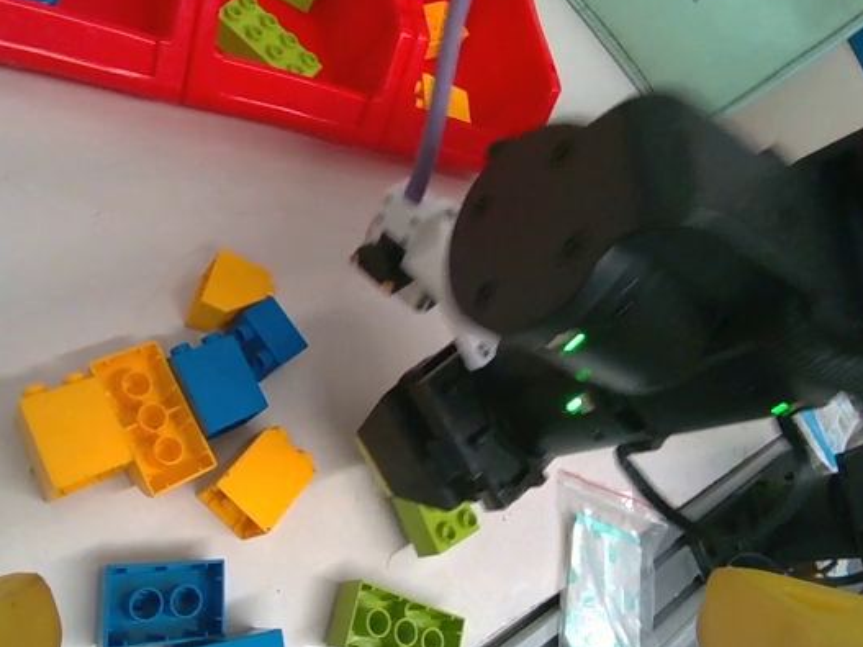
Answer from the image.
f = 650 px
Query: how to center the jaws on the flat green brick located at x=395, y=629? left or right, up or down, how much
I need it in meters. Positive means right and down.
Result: 0.011, 0.174
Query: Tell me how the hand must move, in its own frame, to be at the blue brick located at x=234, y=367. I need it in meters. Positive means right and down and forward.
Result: -0.063, 0.056, 0.196
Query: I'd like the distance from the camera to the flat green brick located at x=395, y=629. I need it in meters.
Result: 0.306
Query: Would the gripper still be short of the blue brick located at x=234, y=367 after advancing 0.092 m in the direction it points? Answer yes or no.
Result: yes
